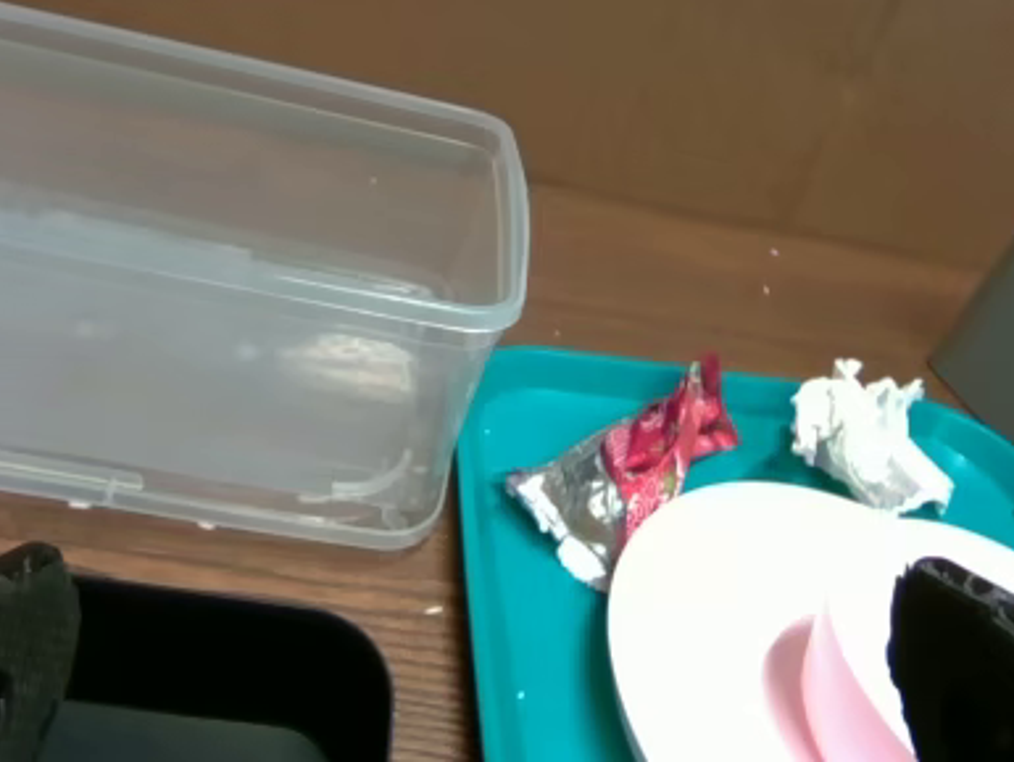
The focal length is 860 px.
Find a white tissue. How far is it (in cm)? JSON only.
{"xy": [857, 444], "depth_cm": 36.8}
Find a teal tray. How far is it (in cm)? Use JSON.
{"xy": [551, 391], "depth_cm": 40.9}
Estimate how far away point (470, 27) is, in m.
0.569
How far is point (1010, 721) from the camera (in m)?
0.076
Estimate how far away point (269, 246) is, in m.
0.447
